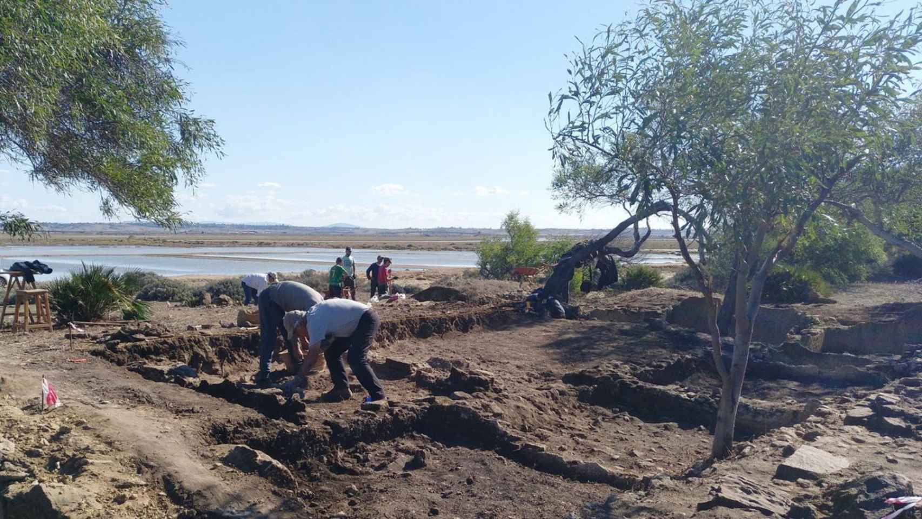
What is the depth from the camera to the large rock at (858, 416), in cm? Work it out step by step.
Edge pixels: (845, 414), (874, 414)
True size across the view ≈ 31.5 cm
Size in the image = 874 − 845 = 29 px
Focal length ≈ 790 px
Depth = focal length × true size / size in the image = 790 × 31.5 / 29 = 858.1 cm
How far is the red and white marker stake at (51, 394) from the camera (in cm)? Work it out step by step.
Edge pixels: (45, 377), (45, 409)
True size across the view ≈ 29.5 cm
Size in the image = 409 − 377 = 32 px
Depth = focal length × true size / size in the image = 790 × 29.5 / 32 = 728.3 cm
